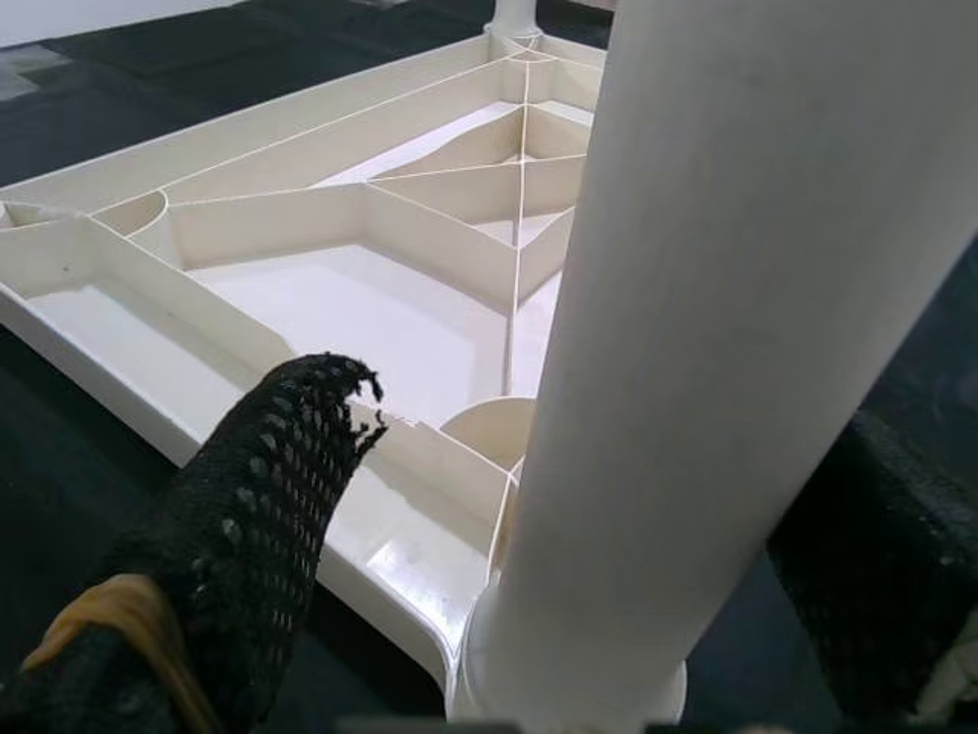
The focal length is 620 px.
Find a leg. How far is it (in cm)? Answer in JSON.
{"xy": [732, 335], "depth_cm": 5.7}
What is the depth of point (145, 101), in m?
0.448
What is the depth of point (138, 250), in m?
0.242
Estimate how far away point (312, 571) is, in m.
0.079
